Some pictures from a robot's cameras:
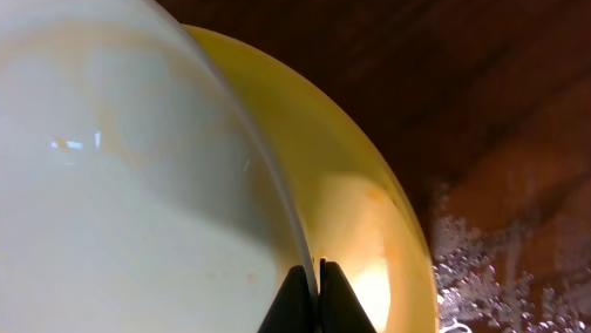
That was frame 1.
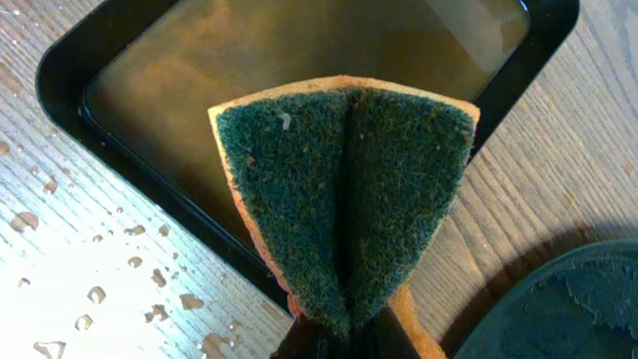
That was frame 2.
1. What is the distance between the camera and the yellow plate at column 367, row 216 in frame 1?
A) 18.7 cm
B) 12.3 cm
B
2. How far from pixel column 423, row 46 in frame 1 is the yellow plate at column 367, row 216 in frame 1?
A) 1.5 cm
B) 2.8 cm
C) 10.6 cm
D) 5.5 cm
D
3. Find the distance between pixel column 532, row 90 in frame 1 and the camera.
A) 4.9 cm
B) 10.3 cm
B
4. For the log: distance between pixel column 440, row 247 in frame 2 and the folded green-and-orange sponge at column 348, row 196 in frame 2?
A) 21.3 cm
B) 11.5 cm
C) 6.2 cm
A
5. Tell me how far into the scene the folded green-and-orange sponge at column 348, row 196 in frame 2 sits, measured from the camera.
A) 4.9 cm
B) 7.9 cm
B
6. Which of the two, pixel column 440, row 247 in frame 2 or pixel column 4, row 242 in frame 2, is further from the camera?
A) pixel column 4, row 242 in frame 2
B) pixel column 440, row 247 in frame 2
B
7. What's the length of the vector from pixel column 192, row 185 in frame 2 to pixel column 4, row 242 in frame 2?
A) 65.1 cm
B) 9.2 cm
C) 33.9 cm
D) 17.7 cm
B
